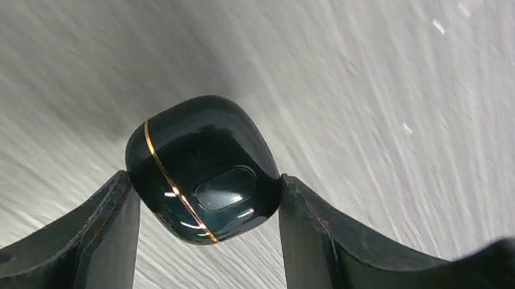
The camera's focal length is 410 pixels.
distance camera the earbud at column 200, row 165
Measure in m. 0.124
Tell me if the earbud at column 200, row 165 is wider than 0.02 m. yes
